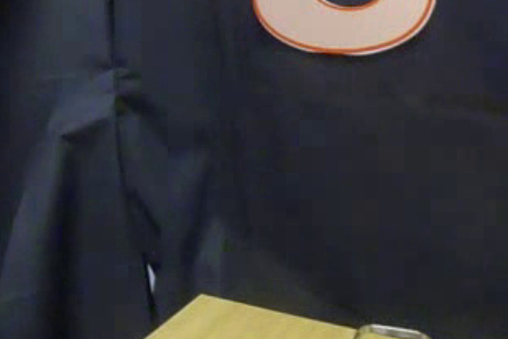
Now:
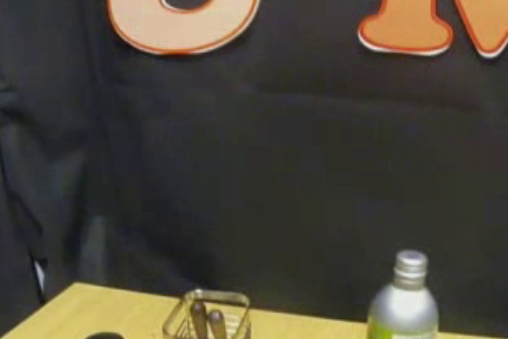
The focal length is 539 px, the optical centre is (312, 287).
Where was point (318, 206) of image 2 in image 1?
[480, 231]
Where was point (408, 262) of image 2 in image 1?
out of view
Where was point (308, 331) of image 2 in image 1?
out of view
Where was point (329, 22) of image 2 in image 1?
out of view
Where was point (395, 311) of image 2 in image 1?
out of view
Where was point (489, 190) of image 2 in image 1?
out of view
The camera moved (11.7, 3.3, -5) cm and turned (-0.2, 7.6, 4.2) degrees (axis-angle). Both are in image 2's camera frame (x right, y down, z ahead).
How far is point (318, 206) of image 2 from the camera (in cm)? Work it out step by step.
In image 1: (480, 231)
Lens distortion: too large to triangulate
Depth by eye ≈ 77.8 cm
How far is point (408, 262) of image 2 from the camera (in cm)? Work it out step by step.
In image 1: out of view, so can't triangulate
Depth by eye ≈ 45.1 cm
